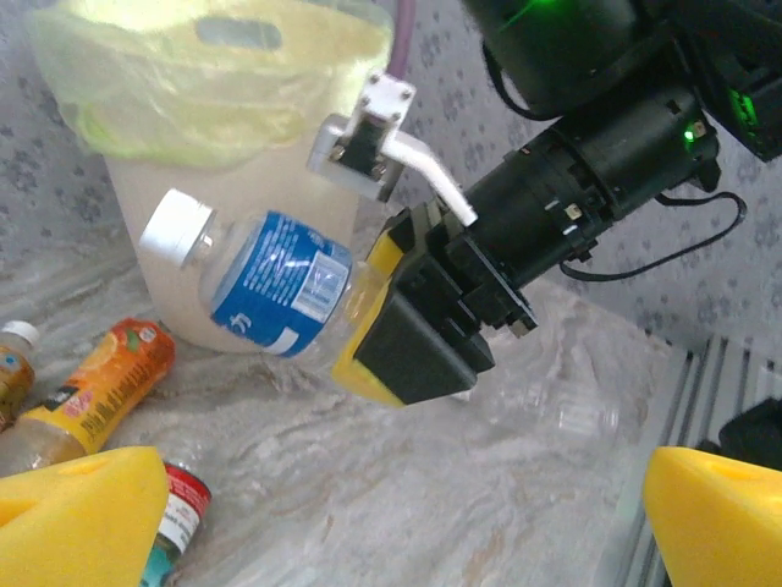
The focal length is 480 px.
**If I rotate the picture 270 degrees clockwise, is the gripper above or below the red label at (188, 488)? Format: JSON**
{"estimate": "above"}

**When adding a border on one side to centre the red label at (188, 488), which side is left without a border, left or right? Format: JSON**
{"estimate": "right"}

